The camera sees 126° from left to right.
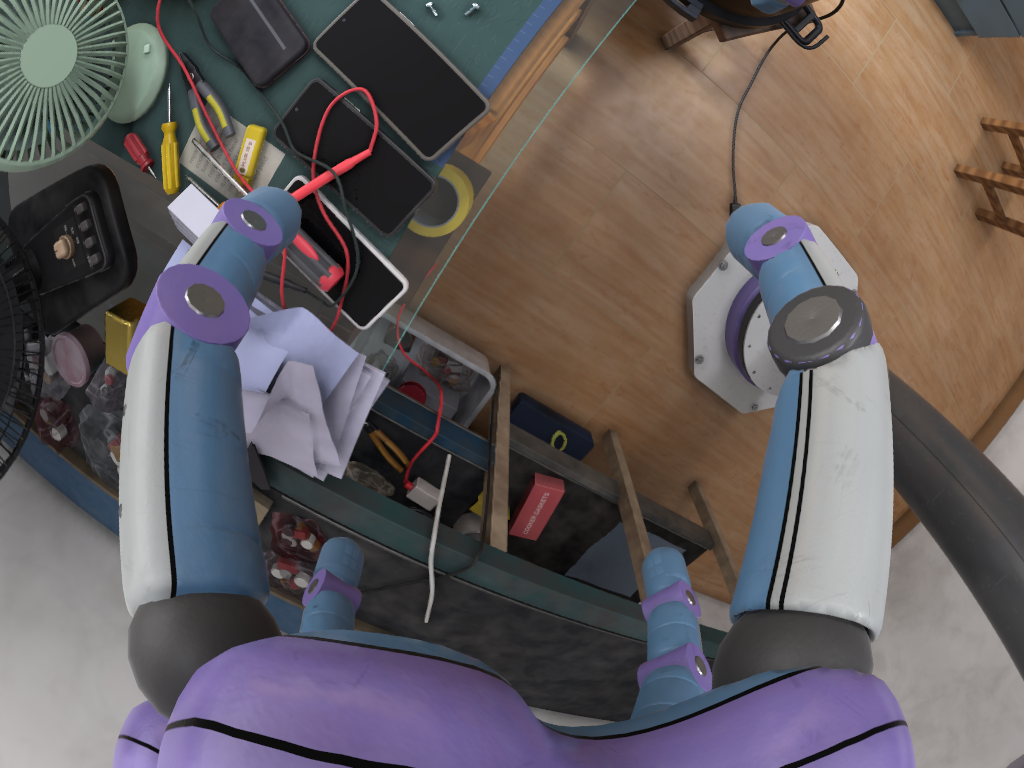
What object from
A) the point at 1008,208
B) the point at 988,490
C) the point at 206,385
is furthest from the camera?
the point at 1008,208

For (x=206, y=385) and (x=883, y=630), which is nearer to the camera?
(x=206, y=385)

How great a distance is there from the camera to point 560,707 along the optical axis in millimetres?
875

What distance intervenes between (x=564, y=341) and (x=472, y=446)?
42.6cm

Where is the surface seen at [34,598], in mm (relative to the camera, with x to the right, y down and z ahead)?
(-790, 355, 412)

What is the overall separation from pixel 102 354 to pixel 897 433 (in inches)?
45.93

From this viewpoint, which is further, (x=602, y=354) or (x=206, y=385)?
(x=602, y=354)

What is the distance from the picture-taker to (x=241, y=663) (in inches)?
1.01

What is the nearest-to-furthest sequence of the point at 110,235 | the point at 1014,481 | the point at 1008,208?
the point at 110,235
the point at 1008,208
the point at 1014,481

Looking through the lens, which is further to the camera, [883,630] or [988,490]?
[883,630]

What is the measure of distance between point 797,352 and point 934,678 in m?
2.10

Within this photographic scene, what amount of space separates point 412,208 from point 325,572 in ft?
0.99

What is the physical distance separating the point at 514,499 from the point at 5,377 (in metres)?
0.98

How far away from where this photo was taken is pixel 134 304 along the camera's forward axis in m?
0.41

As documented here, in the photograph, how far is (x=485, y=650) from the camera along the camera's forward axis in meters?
0.73

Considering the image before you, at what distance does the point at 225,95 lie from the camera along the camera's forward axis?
12.55 inches

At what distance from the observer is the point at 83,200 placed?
1.046 ft

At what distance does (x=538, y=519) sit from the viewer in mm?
1022

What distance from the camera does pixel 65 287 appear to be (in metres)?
0.38

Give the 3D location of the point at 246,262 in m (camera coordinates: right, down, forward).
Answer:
(-0.061, -0.028, 0.092)

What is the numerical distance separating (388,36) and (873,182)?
1.23m

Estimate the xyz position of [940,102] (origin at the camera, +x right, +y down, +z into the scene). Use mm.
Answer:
(1212, -796, 732)

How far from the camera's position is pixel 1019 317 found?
3.350ft
